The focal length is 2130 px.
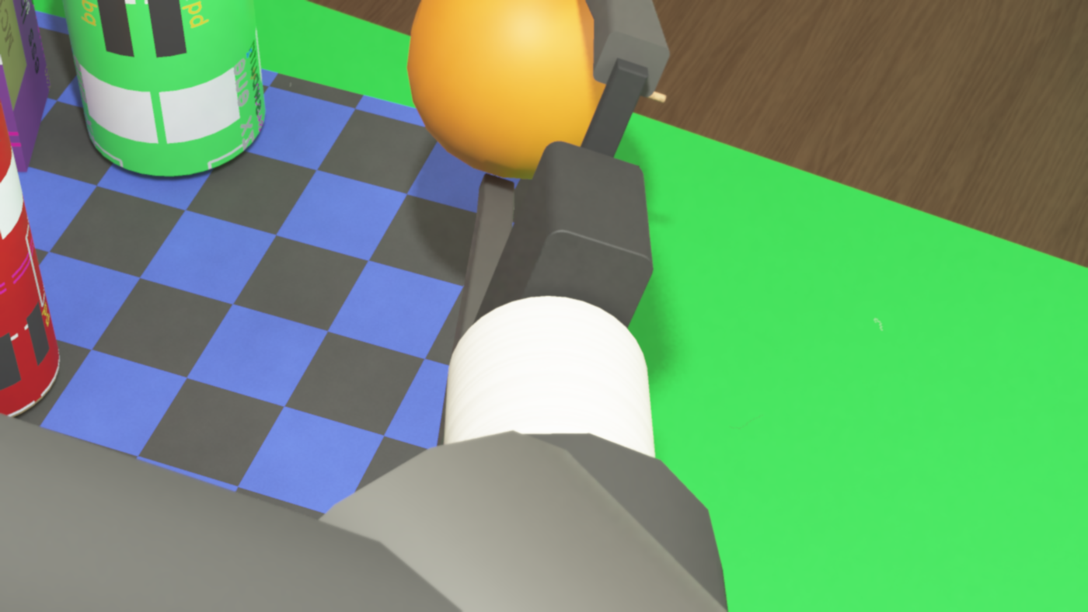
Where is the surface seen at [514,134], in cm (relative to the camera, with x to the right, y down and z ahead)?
(-0.9, -5.3, 65.7)

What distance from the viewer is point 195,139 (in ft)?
2.682

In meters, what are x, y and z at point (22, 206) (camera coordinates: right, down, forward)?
(-0.173, -0.033, 0.705)

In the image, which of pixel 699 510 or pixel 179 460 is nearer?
pixel 699 510

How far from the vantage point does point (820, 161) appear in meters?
1.872

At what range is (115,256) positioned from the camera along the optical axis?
80.7 cm

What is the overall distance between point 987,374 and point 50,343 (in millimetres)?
336

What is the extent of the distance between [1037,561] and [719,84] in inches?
49.38

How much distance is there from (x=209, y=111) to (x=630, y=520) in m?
0.439

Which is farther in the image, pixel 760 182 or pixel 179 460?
pixel 760 182

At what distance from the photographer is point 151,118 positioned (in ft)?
2.645

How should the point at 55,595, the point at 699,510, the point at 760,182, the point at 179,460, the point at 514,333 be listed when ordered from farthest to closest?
the point at 760,182, the point at 179,460, the point at 514,333, the point at 699,510, the point at 55,595

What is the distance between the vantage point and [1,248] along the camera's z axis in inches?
27.41

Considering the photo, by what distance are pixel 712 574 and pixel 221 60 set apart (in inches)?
16.78

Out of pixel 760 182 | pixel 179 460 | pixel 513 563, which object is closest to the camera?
pixel 513 563

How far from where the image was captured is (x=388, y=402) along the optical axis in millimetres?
760

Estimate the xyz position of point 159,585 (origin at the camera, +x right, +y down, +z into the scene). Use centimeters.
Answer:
(-6.3, 4.6, 34.7)

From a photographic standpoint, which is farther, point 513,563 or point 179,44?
point 179,44

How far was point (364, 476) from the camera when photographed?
2.420 ft

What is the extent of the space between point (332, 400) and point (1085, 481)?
0.266 meters

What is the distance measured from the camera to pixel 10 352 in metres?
0.727

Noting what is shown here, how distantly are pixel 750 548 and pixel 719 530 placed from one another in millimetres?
13

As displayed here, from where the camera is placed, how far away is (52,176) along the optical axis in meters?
0.836
